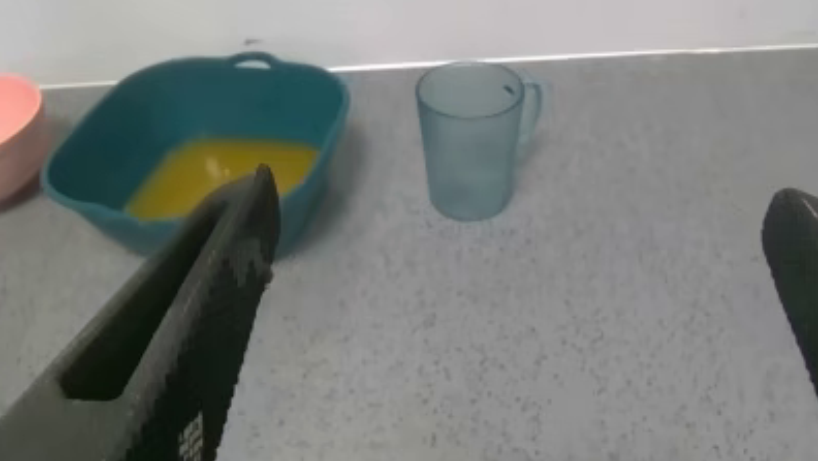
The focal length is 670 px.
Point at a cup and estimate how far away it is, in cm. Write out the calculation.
Location: (474, 141)
Opposite edges: (478, 63), (478, 220)
Span in the image = 220 - 63 = 157 px
Real span ≈ 12.9 cm
Depth = focal length · real span / span in the image = 670 · 12.9 / 157 = 55.1 cm
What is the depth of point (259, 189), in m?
0.113
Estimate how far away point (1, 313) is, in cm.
50.3
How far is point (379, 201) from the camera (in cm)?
59.1
